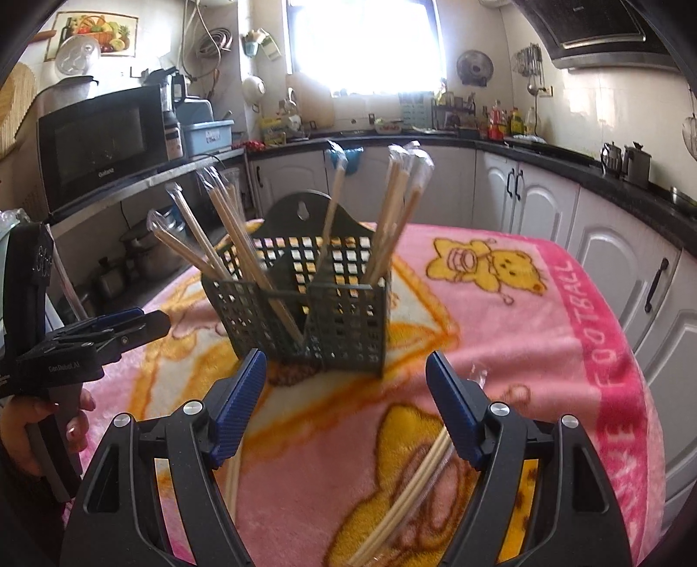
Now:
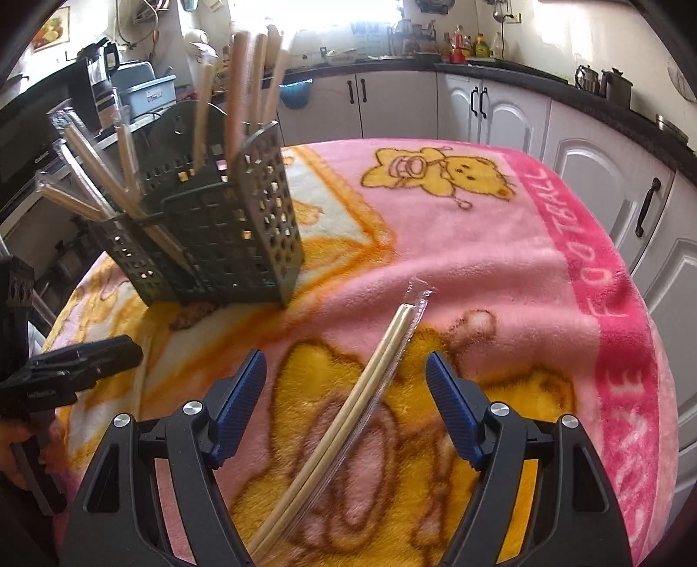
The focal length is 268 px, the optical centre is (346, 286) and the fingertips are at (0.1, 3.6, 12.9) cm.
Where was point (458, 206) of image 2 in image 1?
[503, 301]
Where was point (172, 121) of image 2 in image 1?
[296, 205]
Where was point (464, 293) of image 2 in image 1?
[508, 372]
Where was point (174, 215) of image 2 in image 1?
[313, 299]
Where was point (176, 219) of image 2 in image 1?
[313, 302]
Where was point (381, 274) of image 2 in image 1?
[452, 357]
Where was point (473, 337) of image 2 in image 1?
[515, 402]
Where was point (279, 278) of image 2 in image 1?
[384, 356]
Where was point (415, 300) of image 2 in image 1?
[477, 377]
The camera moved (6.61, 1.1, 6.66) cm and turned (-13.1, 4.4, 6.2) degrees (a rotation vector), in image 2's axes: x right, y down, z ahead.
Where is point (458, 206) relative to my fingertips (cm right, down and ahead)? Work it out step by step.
In image 1: (503, 301)
Lens distortion: too large to triangulate
Estimated depth ≈ 26.8 cm
Right of the camera ≈ 12.4 cm
Down from the camera ≈ -8.8 cm
From the fingertips = (right, down, depth) − fingertips = (12.4, -8.8, 26.8) − (0.1, 3.6, 12.9) = (12.3, -12.4, 13.9) cm
Between the fingers? no
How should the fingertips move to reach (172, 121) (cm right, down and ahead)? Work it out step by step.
In image 1: (296, 205)
Lens distortion: too large to triangulate
Estimated depth ≈ 15.5 cm
Right of the camera ≈ -14.4 cm
Down from the camera ≈ -13.7 cm
From the fingertips = (right, down, depth) − fingertips = (-14.4, -13.7, 15.5) − (0.1, 3.6, 12.9) = (-14.5, -17.3, 2.6) cm
Between the fingers? no
